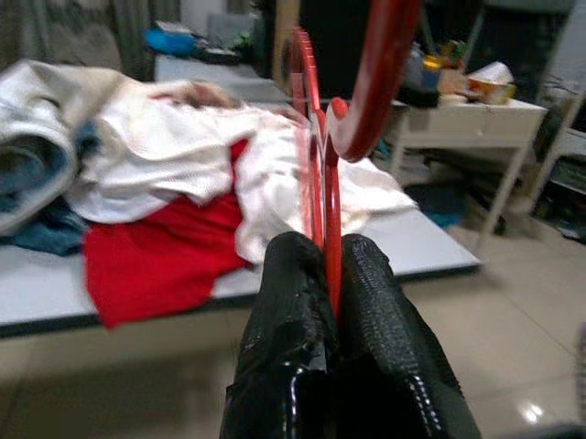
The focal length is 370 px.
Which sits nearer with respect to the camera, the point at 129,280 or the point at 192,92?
the point at 129,280

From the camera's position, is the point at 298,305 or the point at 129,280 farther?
the point at 129,280

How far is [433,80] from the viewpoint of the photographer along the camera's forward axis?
3.635 feet

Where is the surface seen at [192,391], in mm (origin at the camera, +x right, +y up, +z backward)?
(-253, -456, -958)

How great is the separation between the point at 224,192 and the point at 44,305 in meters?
0.18

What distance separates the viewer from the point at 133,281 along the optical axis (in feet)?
0.92

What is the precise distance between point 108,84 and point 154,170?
21.9cm

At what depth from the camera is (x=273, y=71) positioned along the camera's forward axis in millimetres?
1188

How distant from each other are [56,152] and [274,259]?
33.0 cm

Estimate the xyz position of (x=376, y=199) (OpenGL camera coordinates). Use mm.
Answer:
(103, 18, -449)

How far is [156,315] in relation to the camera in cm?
26.3

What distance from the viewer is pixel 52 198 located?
330mm

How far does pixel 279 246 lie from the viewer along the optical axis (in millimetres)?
80

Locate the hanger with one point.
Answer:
[322,174]

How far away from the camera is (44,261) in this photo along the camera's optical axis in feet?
0.97

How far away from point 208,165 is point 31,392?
92.5cm

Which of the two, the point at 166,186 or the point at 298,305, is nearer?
the point at 298,305

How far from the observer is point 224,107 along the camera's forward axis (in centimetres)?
49.6
